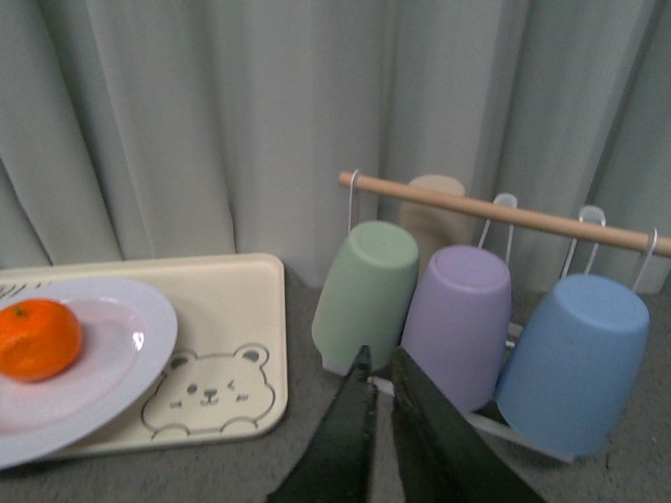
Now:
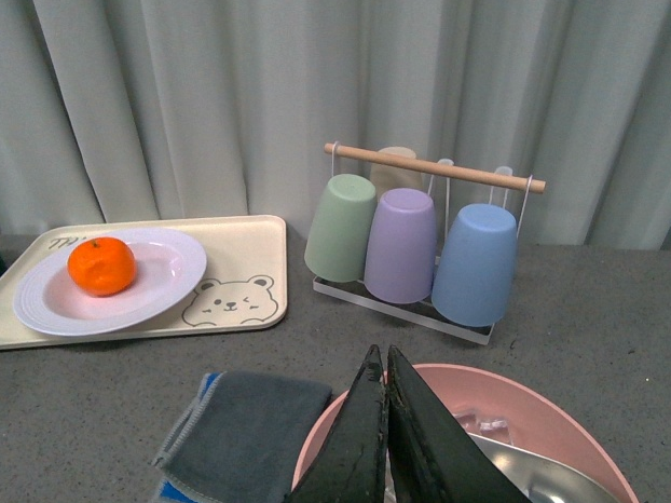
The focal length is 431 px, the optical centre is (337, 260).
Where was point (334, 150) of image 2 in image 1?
[353, 182]
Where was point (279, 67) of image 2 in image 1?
[275, 66]
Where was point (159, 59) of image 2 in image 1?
[106, 55]
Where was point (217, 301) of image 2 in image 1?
[191, 388]
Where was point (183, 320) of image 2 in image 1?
[142, 420]
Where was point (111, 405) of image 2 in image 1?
out of view
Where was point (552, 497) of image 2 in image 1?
out of view
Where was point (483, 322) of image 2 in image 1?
[585, 451]
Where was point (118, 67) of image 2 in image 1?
[54, 65]
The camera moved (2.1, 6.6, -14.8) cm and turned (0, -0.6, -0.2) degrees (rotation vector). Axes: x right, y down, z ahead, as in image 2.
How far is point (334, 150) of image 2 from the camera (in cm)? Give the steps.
Match in image 1: (353, 182)
Lens distortion: small
Without the rotation = (353, 182) rotated by (0, 0.6, 0.2) degrees = (358, 182)
Shift in y = 182 − 150 = 32 px
Pixels from centre = 182 − 260 = -78 px
Depth = (focal length × move down − pixels from centre × move ahead) ÷ shift = (431 × 6.6 − (-78) × (-14.8)) ÷ 32 = (2844.6 − 1154.4) ÷ 32 = 1690.2 ÷ 32 = 52.8 cm
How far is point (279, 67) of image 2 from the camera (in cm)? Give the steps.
Match in image 1: (275, 66)
Lens distortion: small
Without the rotation = (275, 66) rotated by (0, 0.6, 0.2) degrees = (280, 66)
Shift in x = 280 − 279 = 1 px, too small to triangulate
Depth by eye ≈ 55.2 cm
